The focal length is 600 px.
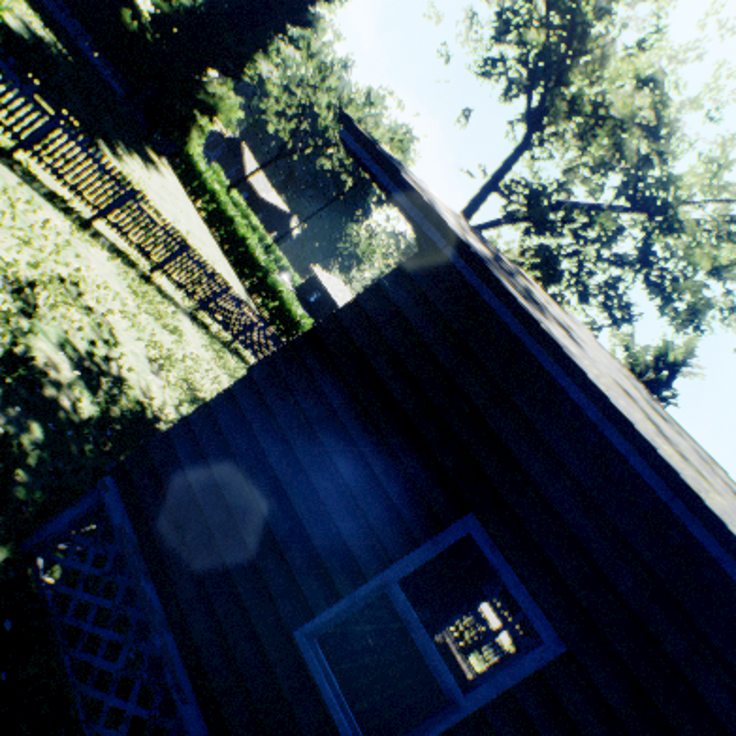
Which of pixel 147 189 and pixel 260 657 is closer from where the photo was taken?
pixel 260 657

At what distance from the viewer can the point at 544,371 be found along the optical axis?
3520 mm

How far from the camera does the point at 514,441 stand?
4577mm

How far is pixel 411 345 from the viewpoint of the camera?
16.6 ft

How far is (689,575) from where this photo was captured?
4010 millimetres

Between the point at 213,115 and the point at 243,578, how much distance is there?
114ft

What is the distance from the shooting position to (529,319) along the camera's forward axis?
3.49 m

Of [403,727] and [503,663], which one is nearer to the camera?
[403,727]

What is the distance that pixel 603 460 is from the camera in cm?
422

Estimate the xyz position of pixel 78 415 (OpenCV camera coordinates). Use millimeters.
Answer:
(-3852, 620, 7792)

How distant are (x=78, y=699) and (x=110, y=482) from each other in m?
1.71

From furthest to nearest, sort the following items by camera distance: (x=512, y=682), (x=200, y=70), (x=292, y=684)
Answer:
(x=200, y=70) → (x=292, y=684) → (x=512, y=682)

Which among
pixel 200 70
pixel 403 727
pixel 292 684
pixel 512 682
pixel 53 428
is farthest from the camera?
pixel 200 70

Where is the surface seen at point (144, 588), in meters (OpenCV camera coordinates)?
(-1.80, 1.76, 4.78)

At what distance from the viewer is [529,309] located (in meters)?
3.65

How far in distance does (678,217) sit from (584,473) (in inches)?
763

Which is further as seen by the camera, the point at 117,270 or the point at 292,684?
the point at 117,270

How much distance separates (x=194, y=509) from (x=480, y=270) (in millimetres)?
3097

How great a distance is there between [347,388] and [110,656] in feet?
11.2

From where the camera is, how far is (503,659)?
1299cm

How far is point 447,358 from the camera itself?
195 inches

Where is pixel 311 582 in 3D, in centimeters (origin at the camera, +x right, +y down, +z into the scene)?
(-43, 162, 458)

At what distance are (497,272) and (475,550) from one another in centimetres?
1108
